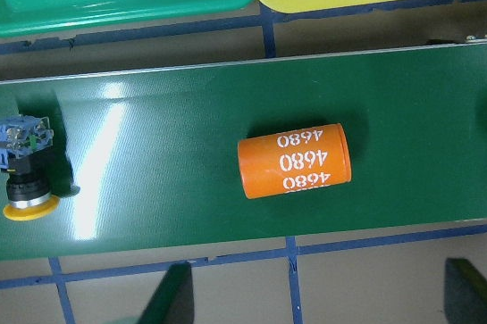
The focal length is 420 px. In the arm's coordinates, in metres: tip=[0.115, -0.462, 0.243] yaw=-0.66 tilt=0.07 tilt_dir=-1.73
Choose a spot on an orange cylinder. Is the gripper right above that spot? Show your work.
Orange cylinder: at (307, 158)
Where the gripper would land: (295, 165)
Error right in the picture ~ 0.010 m
Error up in the picture ~ 0.005 m
Picture right, in the arm's axes = (cos(yaw), sin(yaw)) = (cos(-0.66), sin(-0.66)) = (0.790, -0.613)
Picture up, in the arm's axes = (-sin(yaw), cos(yaw)) = (0.613, 0.790)
Move = error right * picture right + error up * picture up = 0.010 * (0.790, -0.613) + 0.005 * (0.613, 0.790) = (0.011, -0.002) m
Target = tip + move = (0.115, -0.462) + (0.011, -0.002) = (0.126, -0.464) m
Length of the move = sqrt(0.011**2 + (-0.002)**2) = 0.011 m
Lined up (within 0.02 m)? 0.011 < 0.02, so yes
